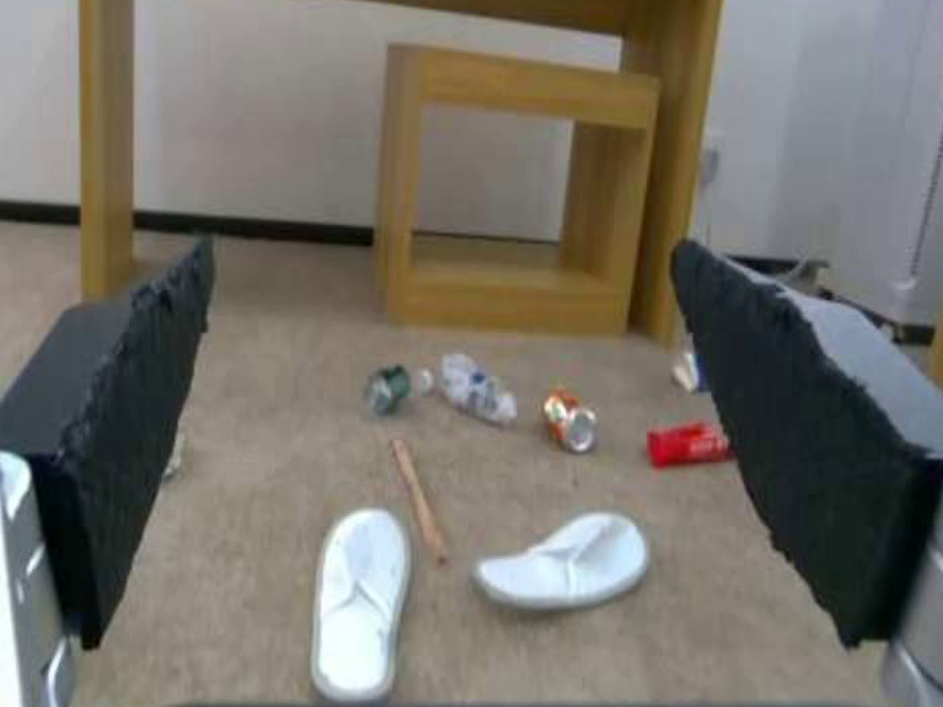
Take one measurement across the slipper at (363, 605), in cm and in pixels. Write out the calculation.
Actual size ≈ 9.4 cm
Edge pixels: (315, 598), (401, 611)
Size in the image = sqrt((401 - 315)^2 + (611 - 598)^2) = 87 px
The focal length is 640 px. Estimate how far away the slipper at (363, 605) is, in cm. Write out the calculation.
Depth = focal length * actual size / size in the image = 640 * 9.4 / 87 = 69.1 cm
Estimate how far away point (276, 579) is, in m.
0.75
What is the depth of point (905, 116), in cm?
175.5
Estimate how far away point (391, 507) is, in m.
0.90
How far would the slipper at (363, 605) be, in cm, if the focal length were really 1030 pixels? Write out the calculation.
Depth = focal length * actual size / size in the image = 1030 * 9.4 / 87 = 111.3 cm
